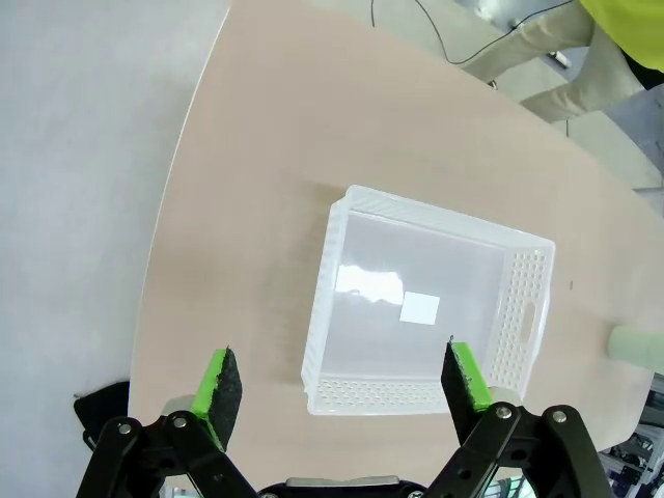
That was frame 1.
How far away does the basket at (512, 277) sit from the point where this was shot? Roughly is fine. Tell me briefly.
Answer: 47 cm.
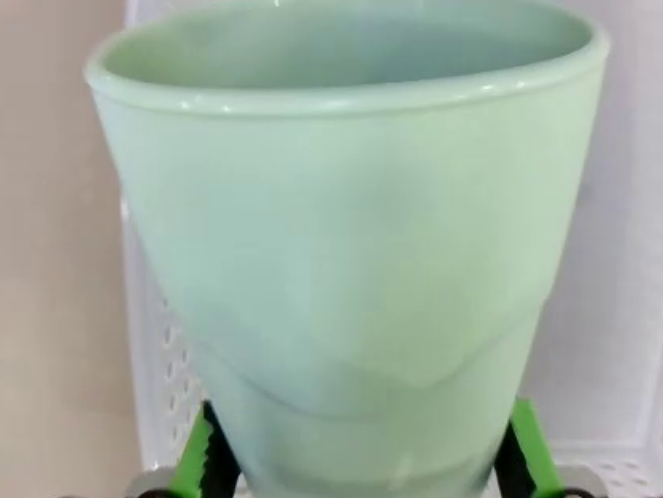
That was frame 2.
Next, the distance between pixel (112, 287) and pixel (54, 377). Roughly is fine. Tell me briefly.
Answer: About 6 cm.
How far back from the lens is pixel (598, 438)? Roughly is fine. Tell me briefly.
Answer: Looks like 23 cm.
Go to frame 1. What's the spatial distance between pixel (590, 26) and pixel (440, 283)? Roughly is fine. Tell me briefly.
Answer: approx 89 cm
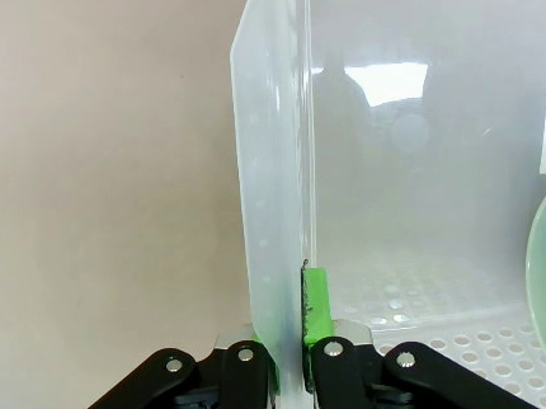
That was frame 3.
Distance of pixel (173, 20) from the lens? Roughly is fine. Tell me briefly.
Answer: It's 20 cm away.
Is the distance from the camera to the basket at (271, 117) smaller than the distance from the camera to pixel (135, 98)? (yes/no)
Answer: yes
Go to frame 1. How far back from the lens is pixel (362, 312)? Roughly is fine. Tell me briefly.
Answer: The camera is 42 cm from pixel (362, 312).
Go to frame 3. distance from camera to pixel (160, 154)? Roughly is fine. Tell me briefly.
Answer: Roughly 23 cm.
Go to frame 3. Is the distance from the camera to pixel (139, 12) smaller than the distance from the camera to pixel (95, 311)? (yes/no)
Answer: yes
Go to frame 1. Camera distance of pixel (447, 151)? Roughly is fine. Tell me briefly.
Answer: Maybe 44 cm.
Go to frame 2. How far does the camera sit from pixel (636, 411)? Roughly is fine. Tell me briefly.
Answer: I'd estimate 23 cm.
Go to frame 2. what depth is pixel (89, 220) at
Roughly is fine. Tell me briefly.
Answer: About 25 cm from the camera.
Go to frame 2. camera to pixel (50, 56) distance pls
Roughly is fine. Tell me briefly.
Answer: Pixel (50, 56) sits about 24 cm away.
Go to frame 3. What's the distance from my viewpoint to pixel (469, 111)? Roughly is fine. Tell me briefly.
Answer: Somewhere near 19 cm.
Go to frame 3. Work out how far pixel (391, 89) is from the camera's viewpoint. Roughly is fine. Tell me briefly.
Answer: 19 cm, roughly.
